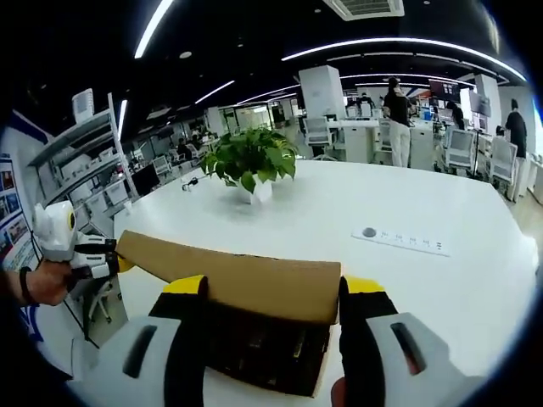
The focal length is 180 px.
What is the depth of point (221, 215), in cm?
69.5
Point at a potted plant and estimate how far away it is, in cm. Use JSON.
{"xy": [249, 158], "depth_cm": 59.5}
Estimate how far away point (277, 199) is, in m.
0.720
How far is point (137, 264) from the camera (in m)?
0.153
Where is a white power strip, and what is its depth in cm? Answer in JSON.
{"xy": [400, 241], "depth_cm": 36.4}
